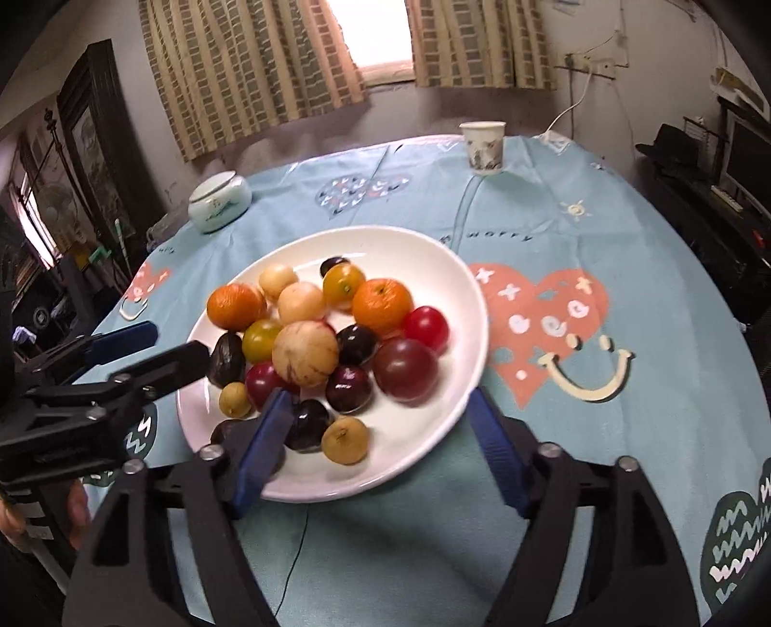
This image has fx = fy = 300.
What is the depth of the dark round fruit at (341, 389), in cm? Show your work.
True size ≈ 2.9 cm
Opposite edges: (325, 389), (372, 389)
Size in the image = 372 - 325 = 47 px
Depth = focal length × true size / size in the image = 300 × 2.9 / 47 = 18.5 cm
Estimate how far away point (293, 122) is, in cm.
96.6
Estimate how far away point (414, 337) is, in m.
0.20
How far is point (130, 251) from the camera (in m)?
1.24
